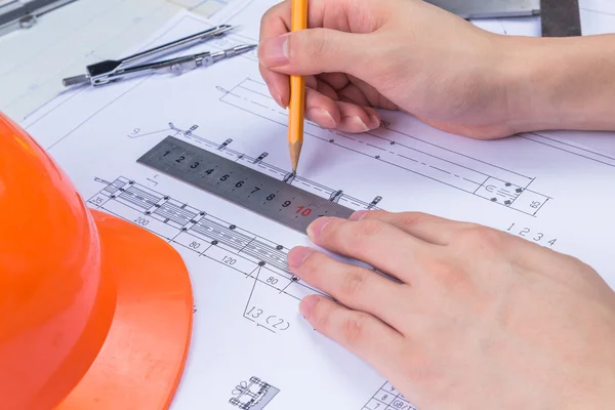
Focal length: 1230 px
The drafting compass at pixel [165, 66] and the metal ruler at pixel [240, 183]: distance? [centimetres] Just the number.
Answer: 11.6
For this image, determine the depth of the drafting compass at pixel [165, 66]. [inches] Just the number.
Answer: 29.9
